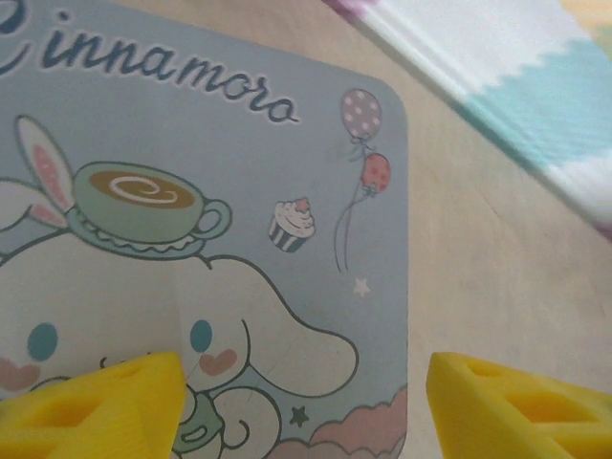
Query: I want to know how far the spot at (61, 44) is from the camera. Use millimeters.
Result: approximately 88 mm
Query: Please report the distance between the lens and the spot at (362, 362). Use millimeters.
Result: approximately 120 mm
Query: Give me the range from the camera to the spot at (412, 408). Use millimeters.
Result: approximately 210 mm
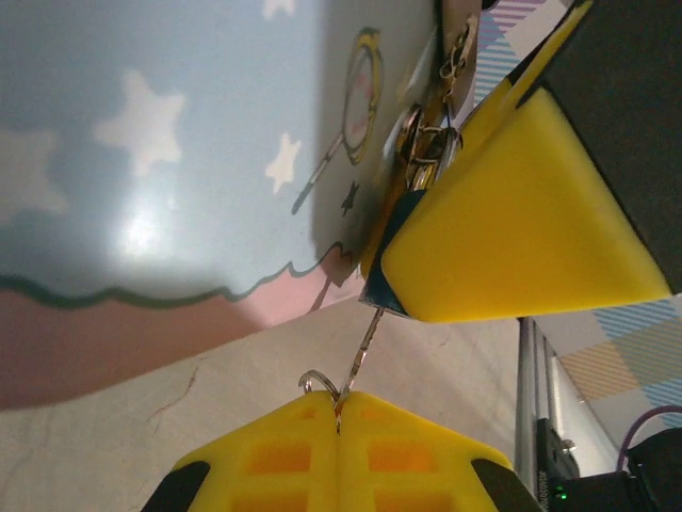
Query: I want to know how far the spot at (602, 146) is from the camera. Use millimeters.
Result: approximately 63 mm
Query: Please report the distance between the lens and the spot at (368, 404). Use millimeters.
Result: approximately 83 mm
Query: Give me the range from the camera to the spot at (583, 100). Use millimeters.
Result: approximately 63 mm
